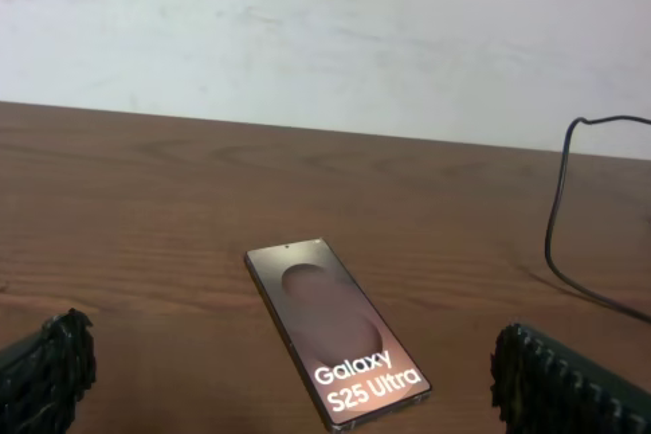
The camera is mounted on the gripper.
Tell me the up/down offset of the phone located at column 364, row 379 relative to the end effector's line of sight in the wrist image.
157 mm down
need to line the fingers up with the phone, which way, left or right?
Right
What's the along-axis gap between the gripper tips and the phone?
126 mm
